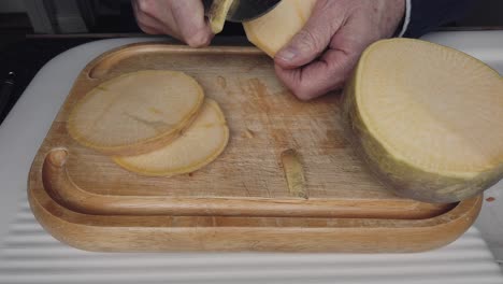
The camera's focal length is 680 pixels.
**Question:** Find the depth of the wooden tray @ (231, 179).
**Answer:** Roughly 0.574 m.

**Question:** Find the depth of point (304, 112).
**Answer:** Roughly 0.645 m.

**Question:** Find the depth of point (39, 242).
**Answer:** Roughly 0.549 m.

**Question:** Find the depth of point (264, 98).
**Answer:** Roughly 0.660 m.

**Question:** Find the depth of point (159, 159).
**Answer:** Roughly 0.579 m.

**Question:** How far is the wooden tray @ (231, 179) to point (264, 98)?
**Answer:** Roughly 0.117 m.

